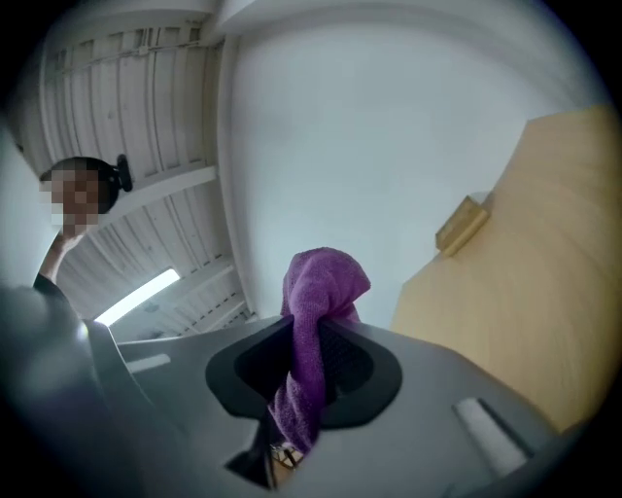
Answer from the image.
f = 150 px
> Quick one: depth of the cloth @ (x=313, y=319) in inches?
The camera depth at the cloth @ (x=313, y=319) is 3.7 inches.
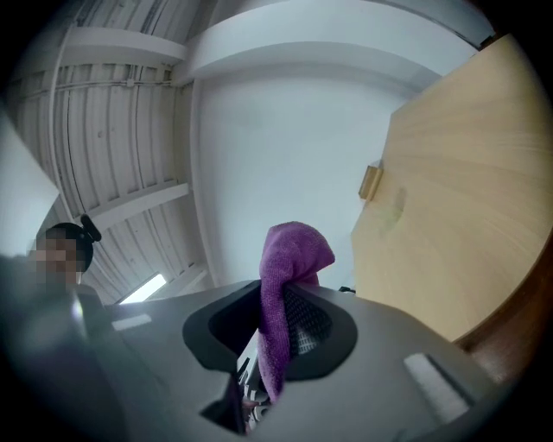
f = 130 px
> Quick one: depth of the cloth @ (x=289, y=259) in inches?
The camera depth at the cloth @ (x=289, y=259) is 3.8 inches.
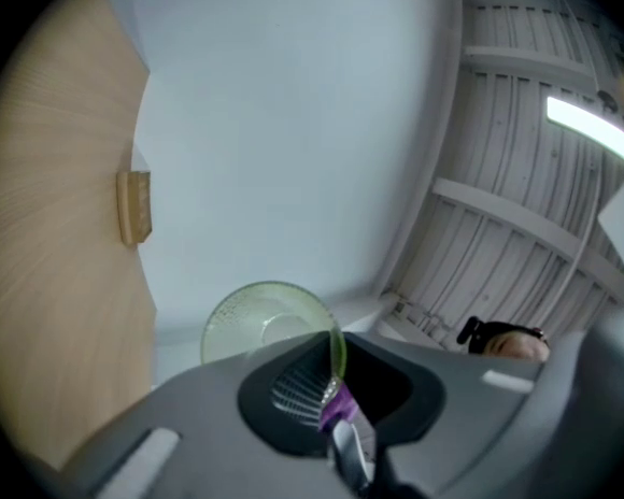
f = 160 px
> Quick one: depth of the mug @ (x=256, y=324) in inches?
The camera depth at the mug @ (x=256, y=324) is 4.7 inches.
